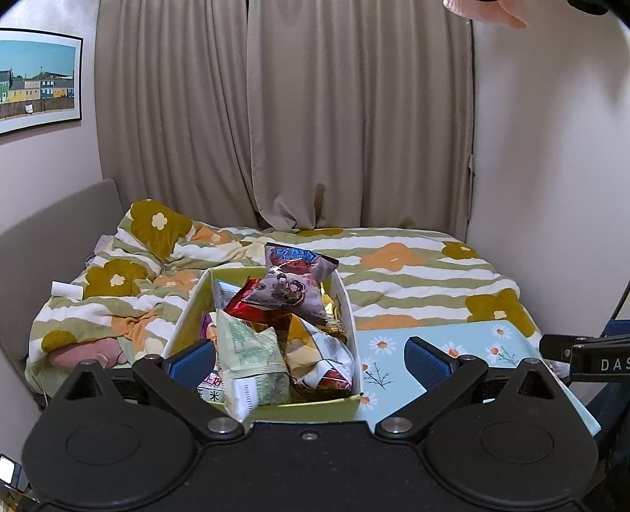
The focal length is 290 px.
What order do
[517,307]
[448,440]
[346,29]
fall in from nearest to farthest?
[448,440] → [517,307] → [346,29]

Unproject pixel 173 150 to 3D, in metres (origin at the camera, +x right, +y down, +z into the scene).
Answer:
(-0.741, -0.658, 1.359)

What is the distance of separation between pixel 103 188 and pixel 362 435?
1.727 metres

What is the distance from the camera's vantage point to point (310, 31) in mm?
1077

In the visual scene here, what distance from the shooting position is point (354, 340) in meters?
0.378

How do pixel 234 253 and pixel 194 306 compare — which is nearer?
pixel 194 306

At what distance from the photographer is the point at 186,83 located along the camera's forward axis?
1.200 metres

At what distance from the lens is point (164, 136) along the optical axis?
132.8 cm

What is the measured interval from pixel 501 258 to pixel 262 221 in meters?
1.290

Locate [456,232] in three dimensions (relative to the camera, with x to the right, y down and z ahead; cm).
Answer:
(86.0, -23.5, 156.5)

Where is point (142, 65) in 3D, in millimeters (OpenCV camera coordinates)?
(-907, -1115, 1086)

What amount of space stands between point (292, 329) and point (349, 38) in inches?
57.81

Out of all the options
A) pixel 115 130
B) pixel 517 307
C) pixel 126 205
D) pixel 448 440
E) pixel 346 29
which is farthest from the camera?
pixel 126 205

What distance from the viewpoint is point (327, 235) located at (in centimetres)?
139.6

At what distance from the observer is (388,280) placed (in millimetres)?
1060

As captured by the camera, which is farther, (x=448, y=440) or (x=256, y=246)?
(x=256, y=246)

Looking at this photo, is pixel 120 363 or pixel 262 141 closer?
pixel 120 363

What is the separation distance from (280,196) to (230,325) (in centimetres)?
130.0

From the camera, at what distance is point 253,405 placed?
24.3cm

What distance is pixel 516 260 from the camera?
110.6cm

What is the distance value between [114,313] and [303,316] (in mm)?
722

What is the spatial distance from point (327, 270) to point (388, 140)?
1269 millimetres

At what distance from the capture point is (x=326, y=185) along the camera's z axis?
4.674 ft
